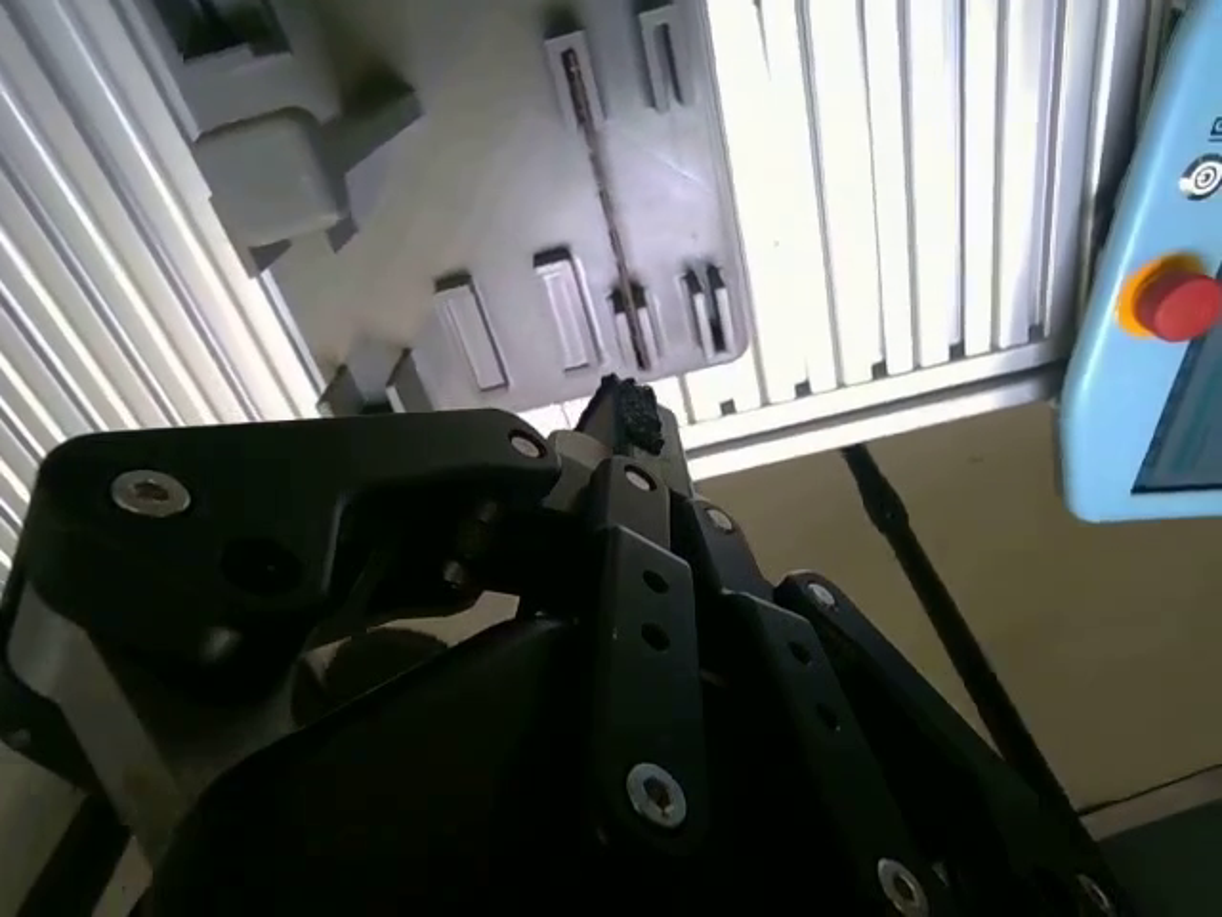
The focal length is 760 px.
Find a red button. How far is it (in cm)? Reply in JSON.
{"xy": [1180, 300], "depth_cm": 30.8}
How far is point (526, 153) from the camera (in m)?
0.318
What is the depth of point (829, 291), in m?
0.364
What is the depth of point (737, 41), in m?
0.304
